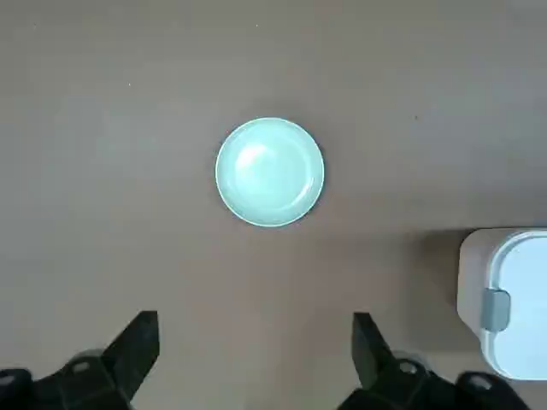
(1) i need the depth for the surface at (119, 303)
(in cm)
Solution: It's roughly 68 centimetres from the lens.
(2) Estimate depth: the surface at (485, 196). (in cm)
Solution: 63 centimetres from the camera.
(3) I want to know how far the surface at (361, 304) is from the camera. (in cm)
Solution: 66 centimetres or so.
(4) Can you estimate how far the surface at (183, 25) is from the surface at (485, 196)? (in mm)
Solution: Approximately 650 millimetres.
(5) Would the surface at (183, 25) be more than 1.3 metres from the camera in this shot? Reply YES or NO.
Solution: NO
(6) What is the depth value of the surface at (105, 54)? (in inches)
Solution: Roughly 24 inches.
